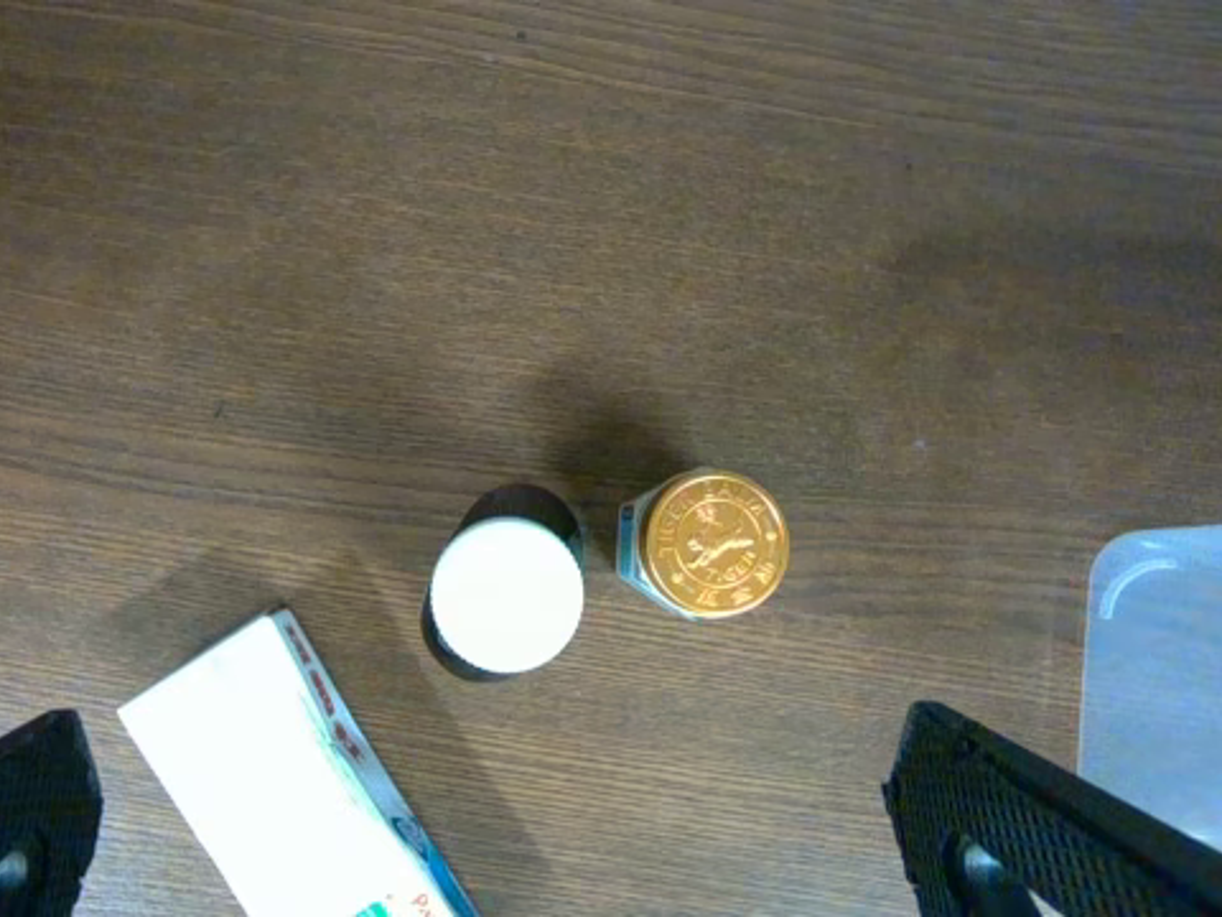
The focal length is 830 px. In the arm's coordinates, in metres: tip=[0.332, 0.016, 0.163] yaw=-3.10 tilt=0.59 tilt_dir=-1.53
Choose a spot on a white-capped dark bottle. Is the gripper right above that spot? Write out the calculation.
White-capped dark bottle: pixel (505, 594)
Spot straight below the gripper: (496, 677)
Gap right in the picture ≈ 0.002 m
Gap up in the picture ≈ 0.017 m
Picture right, in the arm's axes = (cos(yaw), sin(yaw)) = (cos(-3.10), sin(-3.10)) = (-0.999, -0.042)
Picture up, in the arm's axes = (-sin(yaw), cos(yaw)) = (0.042, -0.999)
Move = gap right × picture right + gap up × picture up = 0.002 × (-0.999, -0.042) + 0.017 × (0.042, -0.999) = (-0.001, -0.017) m
Goal = tip + move = (0.332, 0.016) + (-0.001, -0.017) = (0.331, -0.001) m
Distance to move = √((-0.001)² + (-0.017)²) = 0.017 m
Lined up (within 0.02 m)? 0.017 < 0.02, so yes
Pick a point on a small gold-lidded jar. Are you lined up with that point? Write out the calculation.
Small gold-lidded jar: pixel (703, 541)
Spot straight below the gripper: (496, 677)
Gap right in the picture ≈ 0.054 m
Gap up in the picture ≈ 0.030 m
Picture right, in the arm's axes = (cos(yaw), sin(yaw)) = (cos(-3.10), sin(-3.10)) = (-0.999, -0.042)
Picture up, in the arm's axes = (-sin(yaw), cos(yaw)) = (0.042, -0.999)
Move = gap right × picture right + gap up × picture up = 0.054 × (-0.999, -0.042) + 0.030 × (0.042, -0.999) = (-0.053, -0.032) m
Goal = tip + move = (0.332, 0.016) + (-0.053, -0.032) = (0.279, -0.016) m
Distance to move = √((-0.053)² + (-0.032)²) = 0.062 m
Lined up (within 0.02 m)? 0.062 ≥ 0.02, so no
